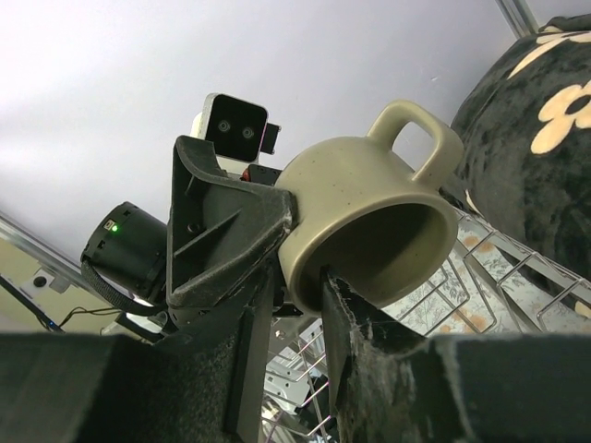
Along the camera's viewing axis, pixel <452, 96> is 0.764 meters out.
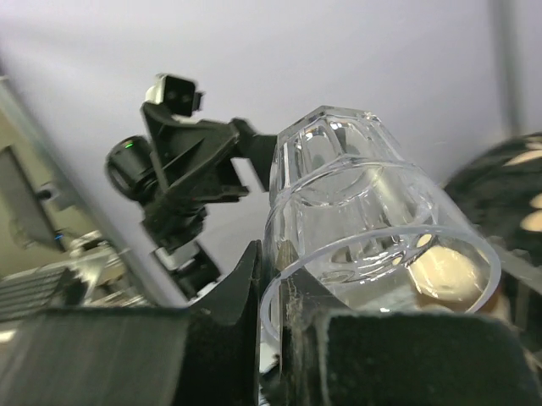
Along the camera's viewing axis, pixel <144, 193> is 0.385 meters out.
